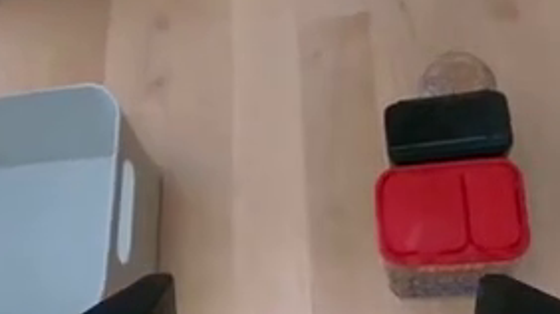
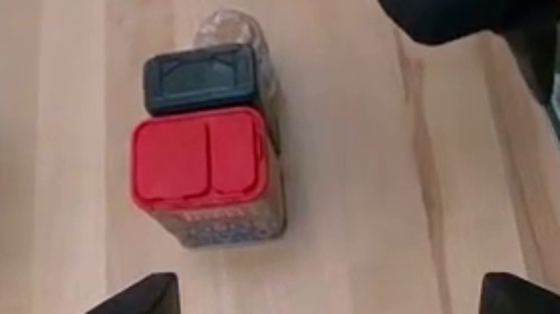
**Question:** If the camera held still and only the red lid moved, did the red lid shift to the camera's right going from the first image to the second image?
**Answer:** No.

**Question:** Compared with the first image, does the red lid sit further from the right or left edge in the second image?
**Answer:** Right.

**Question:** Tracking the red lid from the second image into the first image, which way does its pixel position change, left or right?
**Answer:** Right.

